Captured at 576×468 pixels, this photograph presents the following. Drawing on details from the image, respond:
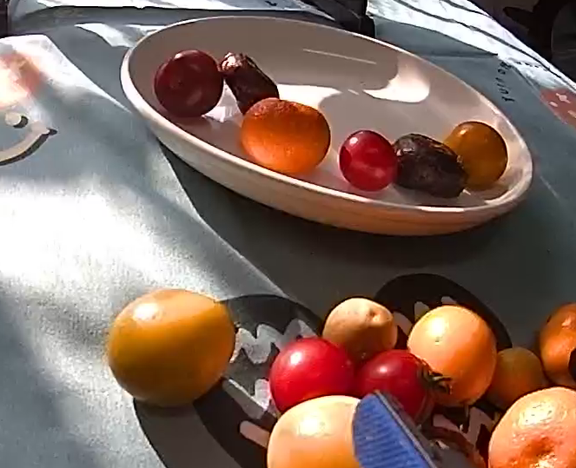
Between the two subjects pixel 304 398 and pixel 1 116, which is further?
pixel 1 116

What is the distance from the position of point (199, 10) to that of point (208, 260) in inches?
13.62

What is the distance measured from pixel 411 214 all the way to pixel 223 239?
3.31 inches

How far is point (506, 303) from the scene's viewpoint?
25.5 cm

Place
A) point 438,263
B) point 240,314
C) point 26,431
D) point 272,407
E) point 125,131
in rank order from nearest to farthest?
point 26,431, point 272,407, point 240,314, point 438,263, point 125,131

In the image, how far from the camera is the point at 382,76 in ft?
1.367

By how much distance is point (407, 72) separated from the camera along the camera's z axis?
0.414 metres

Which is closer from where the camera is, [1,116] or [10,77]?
[1,116]

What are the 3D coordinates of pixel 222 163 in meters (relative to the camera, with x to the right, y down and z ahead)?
(-0.027, -0.030, 0.226)

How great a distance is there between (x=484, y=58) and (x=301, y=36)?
24.1 cm

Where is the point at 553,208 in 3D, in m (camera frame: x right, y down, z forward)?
(0.186, -0.017, 0.336)

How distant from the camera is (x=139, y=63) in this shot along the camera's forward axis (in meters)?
0.306

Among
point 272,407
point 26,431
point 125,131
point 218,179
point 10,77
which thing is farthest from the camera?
point 10,77

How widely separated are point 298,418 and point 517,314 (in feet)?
0.500

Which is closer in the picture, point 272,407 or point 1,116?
point 272,407

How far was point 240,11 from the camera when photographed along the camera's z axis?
0.496 metres

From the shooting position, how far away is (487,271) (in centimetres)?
27.0

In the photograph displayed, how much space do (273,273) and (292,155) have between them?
0.205ft

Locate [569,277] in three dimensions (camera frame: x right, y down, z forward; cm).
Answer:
(17.0, 2.4, 28.6)

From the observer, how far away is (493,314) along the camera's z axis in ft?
0.806

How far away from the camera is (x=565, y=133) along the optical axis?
1.412 ft

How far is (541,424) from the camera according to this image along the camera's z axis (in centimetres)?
16.0

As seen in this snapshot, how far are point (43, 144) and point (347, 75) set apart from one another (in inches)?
9.61
